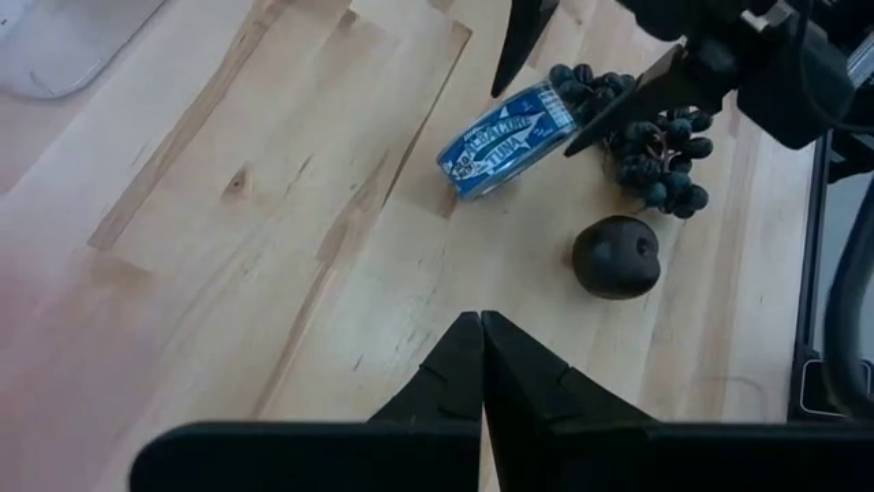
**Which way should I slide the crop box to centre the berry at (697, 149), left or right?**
right

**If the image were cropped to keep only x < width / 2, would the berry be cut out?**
yes

